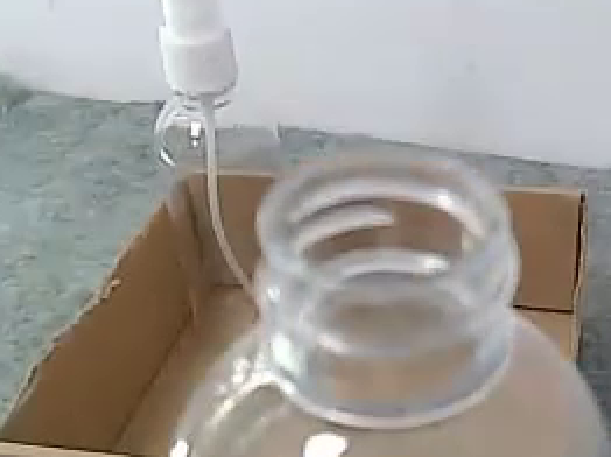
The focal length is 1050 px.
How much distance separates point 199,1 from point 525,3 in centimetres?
17.4

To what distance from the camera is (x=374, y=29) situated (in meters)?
0.487

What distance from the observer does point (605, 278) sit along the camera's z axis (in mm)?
384

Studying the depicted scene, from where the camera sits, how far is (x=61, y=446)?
327 millimetres

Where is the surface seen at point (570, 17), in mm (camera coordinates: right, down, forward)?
(111, -89, 445)

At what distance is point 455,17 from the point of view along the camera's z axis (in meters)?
0.467

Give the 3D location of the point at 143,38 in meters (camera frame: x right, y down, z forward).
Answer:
(-0.079, -0.093, 0.548)

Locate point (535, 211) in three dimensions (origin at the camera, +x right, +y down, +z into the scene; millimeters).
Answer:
(83, -7, 378)

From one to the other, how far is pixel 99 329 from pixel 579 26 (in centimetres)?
23.8

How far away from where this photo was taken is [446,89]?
1.600 feet

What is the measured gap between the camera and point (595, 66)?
0.451 meters

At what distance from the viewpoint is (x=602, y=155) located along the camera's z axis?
1.540 feet

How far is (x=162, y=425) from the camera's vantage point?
360mm

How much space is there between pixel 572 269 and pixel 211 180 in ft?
0.437

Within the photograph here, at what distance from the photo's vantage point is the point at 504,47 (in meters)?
0.464
